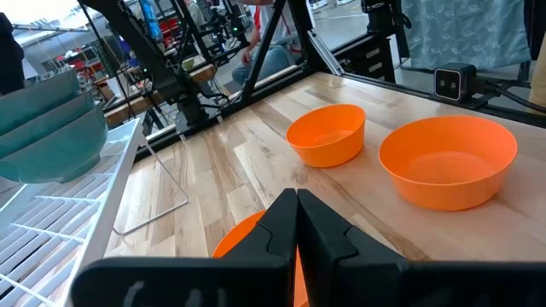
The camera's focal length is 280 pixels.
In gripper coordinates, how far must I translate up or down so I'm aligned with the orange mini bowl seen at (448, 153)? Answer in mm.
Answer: 54 down
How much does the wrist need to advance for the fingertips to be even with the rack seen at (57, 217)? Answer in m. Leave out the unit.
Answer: 0.108
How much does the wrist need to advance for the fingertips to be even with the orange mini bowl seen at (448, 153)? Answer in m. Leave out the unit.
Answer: 0.212
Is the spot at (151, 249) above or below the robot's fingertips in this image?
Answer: below
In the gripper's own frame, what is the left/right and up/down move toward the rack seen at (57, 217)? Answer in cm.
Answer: 20.0 left and 7.6 down
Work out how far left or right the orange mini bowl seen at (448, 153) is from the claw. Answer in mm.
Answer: 195 right
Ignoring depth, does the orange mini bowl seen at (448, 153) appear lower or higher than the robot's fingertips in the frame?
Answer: higher
